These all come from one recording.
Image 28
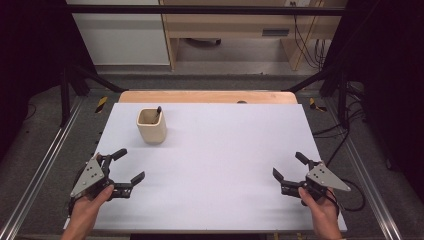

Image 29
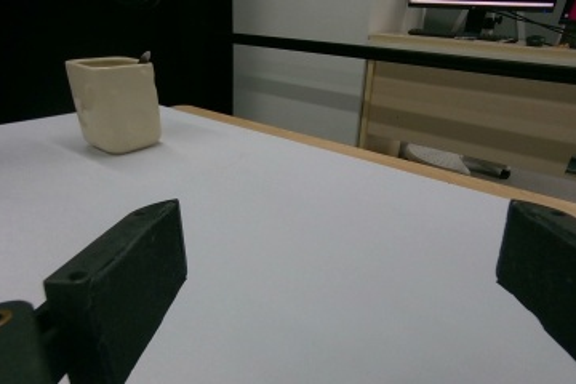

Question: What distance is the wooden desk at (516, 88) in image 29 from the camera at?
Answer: 47.2 in

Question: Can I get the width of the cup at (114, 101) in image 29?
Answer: 3.8 in

